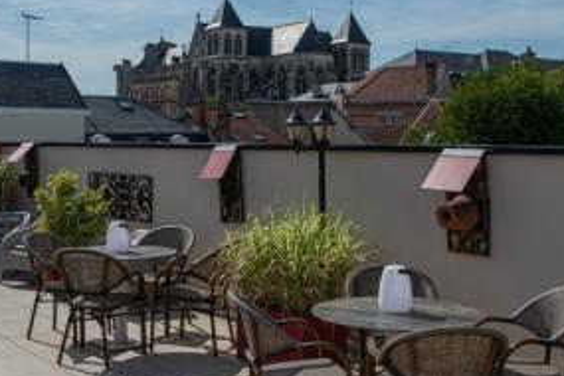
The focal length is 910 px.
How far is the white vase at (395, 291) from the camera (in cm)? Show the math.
Opposite edges: (395, 263), (395, 313)
Real size ≈ 24.4 cm
Size in pixels = 313 - 263 = 50 px
Distance = focal length · real size / size in pixels = 910 · 24.4 / 50 = 444.1 cm
